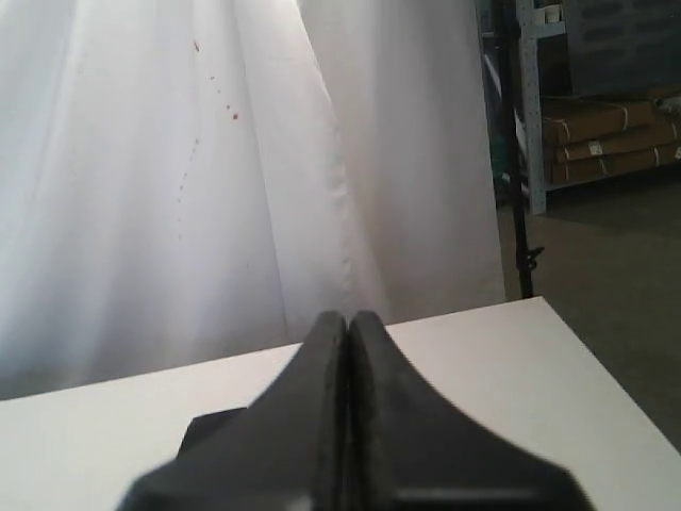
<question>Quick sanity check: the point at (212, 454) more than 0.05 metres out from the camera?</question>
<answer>yes</answer>
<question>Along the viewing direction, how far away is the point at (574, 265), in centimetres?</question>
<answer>219.9 centimetres</answer>
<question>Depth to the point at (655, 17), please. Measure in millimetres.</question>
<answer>941 millimetres</answer>
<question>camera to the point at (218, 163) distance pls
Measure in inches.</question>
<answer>33.8 inches</answer>
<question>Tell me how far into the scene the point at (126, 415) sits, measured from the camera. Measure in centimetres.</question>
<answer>68.7 centimetres</answer>
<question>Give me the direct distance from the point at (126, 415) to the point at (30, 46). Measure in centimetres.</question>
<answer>54.2 centimetres</answer>
